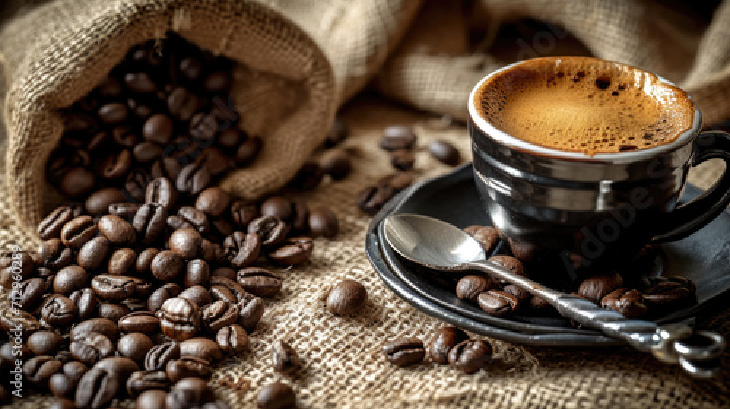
1. Please, the length of the spoon handle at pixel (627, 329) (centimetres)? Use a full sentence.
The length of the spoon handle at pixel (627, 329) is about 7.5 cm.
2. How far are the crema foam on coffee at pixel (586, 104) and the spoon handle at pixel (627, 329) from each other (centimetres)? Use a full sentence.
Measured in 3D, the distance from the crema foam on coffee at pixel (586, 104) to the spoon handle at pixel (627, 329) is 8.1 cm.
3. What's the biggest dimension of the cup rim (centimetres)? Use a full sentence.
The true length of the cup rim, not its pixel size, is 6.8 cm.
4. Check the length of the roasted coffee bean at pixel (666, 289). Give it in centimetres. Use a full sentence.
A ruler laid along the roasted coffee bean at pixel (666, 289) would read about 1.5 cm.
5. Looking at this photo, what's the depth of the spoon handle at pixel (627, 329) (centimetres)? Use a full sentence.
The spoon handle at pixel (627, 329) is at a depth of 28.3 cm.
